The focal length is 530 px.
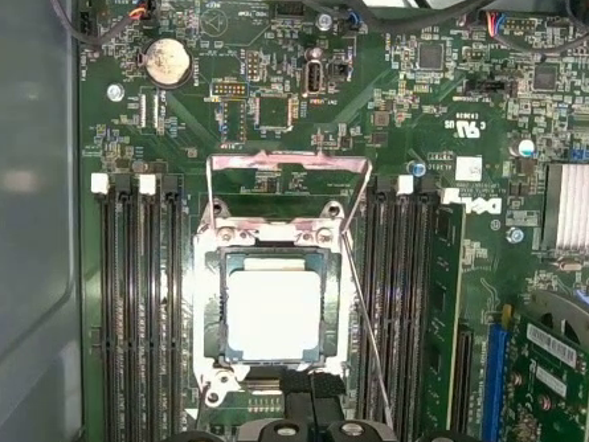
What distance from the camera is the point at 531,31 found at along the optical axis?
0.253 meters

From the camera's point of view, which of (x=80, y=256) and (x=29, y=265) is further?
(x=80, y=256)

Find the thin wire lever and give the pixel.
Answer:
[367, 320]

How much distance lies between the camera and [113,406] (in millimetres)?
259

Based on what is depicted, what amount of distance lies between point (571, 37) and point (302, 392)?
221mm

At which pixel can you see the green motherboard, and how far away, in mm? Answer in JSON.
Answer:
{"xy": [295, 82], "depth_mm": 245}

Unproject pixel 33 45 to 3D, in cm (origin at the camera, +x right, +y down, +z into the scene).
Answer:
(-9.6, -6.4, 18.5)

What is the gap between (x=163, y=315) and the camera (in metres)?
0.254

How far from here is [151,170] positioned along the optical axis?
0.243m

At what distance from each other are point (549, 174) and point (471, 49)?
74 mm

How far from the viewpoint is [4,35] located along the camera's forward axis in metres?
0.161

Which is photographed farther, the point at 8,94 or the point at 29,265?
the point at 29,265

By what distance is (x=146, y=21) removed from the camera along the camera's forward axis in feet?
0.761

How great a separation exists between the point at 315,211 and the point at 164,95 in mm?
90

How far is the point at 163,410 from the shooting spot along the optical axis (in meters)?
0.263

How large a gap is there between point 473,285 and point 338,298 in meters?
0.070

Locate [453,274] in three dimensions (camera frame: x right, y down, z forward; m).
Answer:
(0.071, 0.024, 0.238)

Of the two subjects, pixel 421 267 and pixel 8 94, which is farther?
pixel 421 267

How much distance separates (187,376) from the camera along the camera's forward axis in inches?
10.32

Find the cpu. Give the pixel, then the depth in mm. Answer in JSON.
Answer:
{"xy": [275, 315], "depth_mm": 253}
